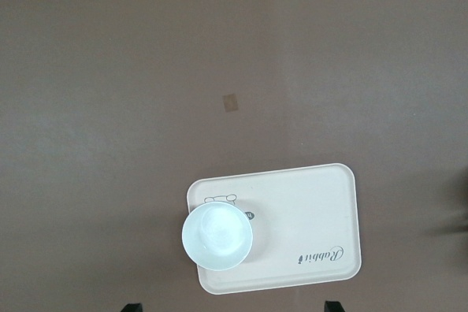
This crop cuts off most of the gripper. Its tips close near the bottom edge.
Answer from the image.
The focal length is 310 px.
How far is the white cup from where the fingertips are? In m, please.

0.396 m

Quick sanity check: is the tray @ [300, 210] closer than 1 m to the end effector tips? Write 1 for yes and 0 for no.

1

